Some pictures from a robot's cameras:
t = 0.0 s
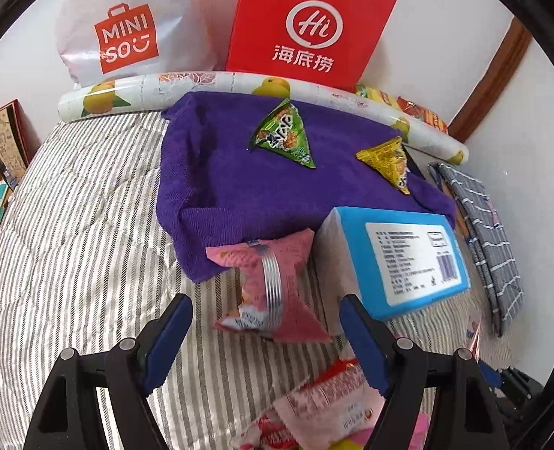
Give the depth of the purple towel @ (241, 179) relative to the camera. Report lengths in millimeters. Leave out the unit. 230
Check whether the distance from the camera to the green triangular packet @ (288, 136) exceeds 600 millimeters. No.
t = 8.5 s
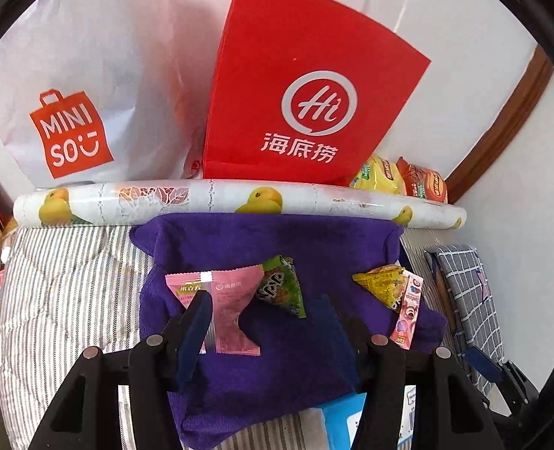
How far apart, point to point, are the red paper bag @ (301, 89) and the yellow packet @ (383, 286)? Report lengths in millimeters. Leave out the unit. 248
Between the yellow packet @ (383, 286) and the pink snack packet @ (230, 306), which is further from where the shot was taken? yellow packet
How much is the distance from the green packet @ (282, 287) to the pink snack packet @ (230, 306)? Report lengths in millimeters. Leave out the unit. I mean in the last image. 62
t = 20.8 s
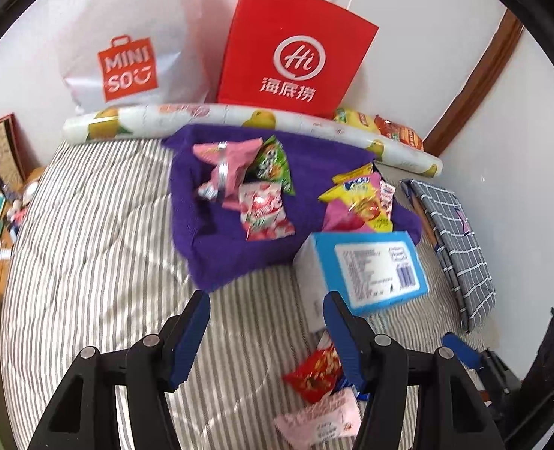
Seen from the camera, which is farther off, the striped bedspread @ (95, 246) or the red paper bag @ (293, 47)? red paper bag
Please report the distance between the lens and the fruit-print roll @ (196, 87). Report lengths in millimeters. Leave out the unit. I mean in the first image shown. 252
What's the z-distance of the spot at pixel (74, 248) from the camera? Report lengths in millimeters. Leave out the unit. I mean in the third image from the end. 148
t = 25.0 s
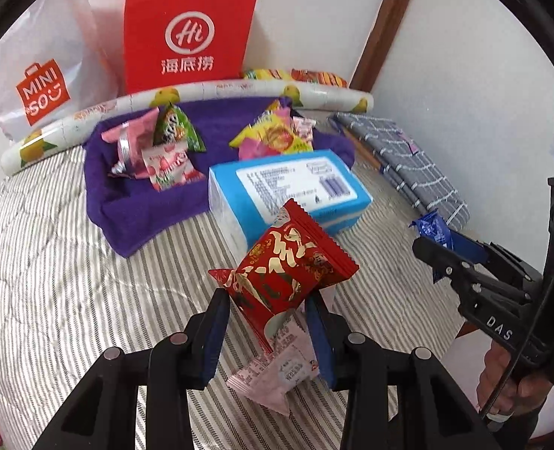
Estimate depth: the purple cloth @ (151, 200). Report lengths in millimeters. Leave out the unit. 197
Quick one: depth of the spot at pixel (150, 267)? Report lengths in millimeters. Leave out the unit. 193
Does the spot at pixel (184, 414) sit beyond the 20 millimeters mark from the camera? Yes.
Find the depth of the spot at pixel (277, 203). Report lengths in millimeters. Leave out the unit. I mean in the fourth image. 197
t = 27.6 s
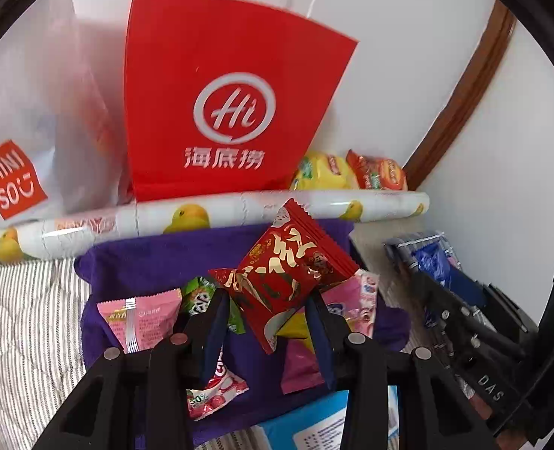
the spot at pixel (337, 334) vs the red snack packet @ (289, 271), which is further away red snack packet @ (289, 271)
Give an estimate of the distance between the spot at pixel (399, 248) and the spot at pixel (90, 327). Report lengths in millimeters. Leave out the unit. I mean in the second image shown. 408
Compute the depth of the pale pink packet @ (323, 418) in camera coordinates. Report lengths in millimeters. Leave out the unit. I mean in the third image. 154
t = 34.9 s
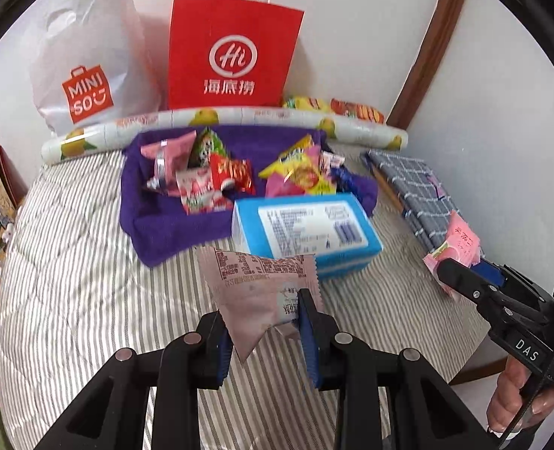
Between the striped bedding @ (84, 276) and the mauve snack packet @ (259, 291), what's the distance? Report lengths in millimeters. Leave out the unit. 237
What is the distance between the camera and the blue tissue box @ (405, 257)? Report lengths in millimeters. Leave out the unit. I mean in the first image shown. 158
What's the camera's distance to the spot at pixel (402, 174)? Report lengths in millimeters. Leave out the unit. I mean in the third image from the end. 355
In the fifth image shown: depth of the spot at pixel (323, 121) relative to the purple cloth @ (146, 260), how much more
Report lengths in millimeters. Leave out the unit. 183
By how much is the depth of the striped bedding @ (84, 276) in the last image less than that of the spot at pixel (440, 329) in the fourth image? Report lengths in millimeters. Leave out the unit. 36
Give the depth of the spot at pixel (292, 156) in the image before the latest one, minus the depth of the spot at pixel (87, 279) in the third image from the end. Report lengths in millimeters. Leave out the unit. 133
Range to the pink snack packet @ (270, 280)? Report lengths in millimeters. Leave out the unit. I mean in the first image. 126
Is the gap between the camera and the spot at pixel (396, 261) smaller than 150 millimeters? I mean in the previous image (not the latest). No.
